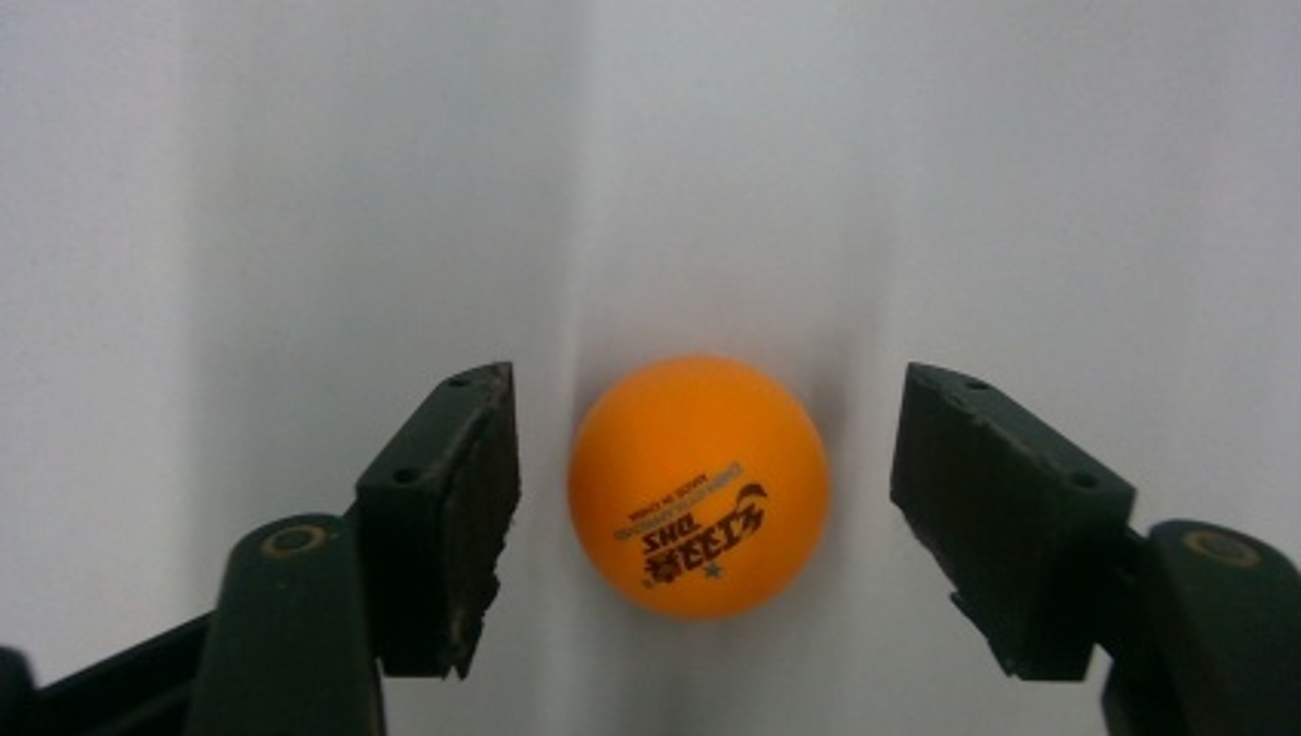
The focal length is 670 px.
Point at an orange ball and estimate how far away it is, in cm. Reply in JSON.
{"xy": [698, 467], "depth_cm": 8.8}
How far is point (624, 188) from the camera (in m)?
0.124
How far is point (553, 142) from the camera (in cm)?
12.4
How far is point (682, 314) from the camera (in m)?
0.126
